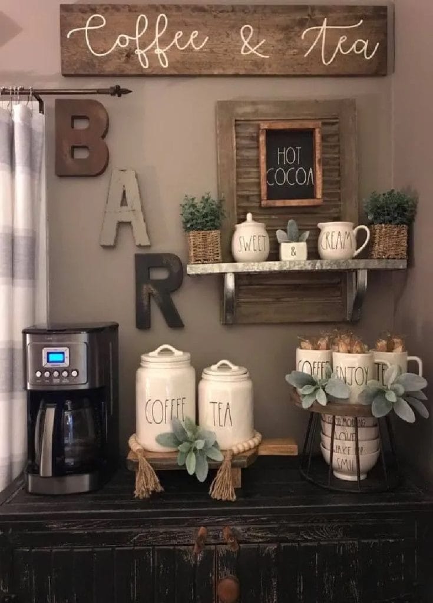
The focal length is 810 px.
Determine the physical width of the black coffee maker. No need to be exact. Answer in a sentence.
Side to side, the width of the black coffee maker is about 0.2 metres.
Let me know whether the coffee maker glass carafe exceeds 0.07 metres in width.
Yes
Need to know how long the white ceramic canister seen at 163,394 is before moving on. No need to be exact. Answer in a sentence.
A ruler laid along the white ceramic canister seen at 163,394 would read about 0.2 metres.
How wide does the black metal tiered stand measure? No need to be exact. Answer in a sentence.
From the image, the width of the black metal tiered stand is estimated at 0.2 metres.
